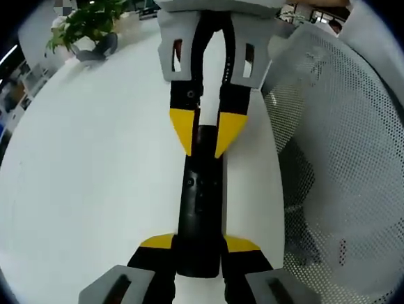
How much farther from the camera is the table seen at 89,170 than the remote seen at 200,206? (in centimeters) Don't use digits.
Answer:
four centimetres
Please report the distance between the lens and the spot at pixel 161,88. (in centimeters) Don't use digits.
Answer:
twenty-three centimetres
20 centimetres — is the spot at pixel 98,228 closer than that to the camera?
Answer:
yes
Tell me the distance from the viewpoint to the spot at pixel 177,165. (in centimeters) Don't use digits.
Answer:
sixteen centimetres
Has the spot at pixel 247,65 got more than 46 centimetres of space between it and the camera?
Answer:
no
The spot at pixel 157,85 vs the spot at pixel 178,181: is the first one nearer the camera?
Answer:
no
Give me the range from the camera to the spot at pixel 223,40. (in centimeters) Don't use digits.
Answer:
thirty-seven centimetres
